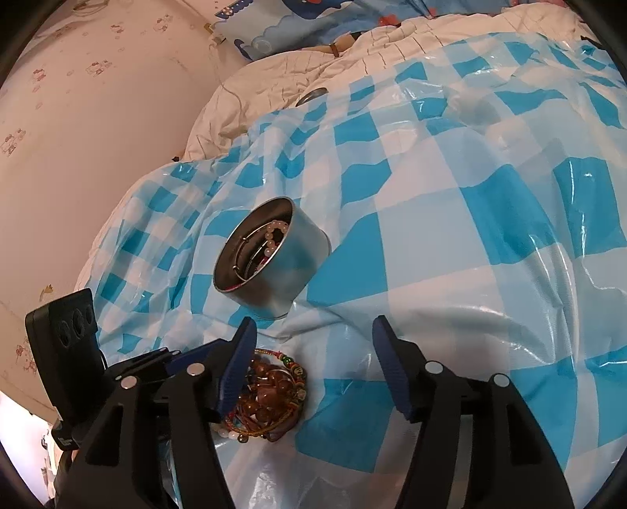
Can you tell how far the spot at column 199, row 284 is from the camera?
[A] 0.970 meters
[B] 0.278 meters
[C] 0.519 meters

B

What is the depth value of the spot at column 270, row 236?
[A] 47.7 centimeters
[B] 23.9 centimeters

B

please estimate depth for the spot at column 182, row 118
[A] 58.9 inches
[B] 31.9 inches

B

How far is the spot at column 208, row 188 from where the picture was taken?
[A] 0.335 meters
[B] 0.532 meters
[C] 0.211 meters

B

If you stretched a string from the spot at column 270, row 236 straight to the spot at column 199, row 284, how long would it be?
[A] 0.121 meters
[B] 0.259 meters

A

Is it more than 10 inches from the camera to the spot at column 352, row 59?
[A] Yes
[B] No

A

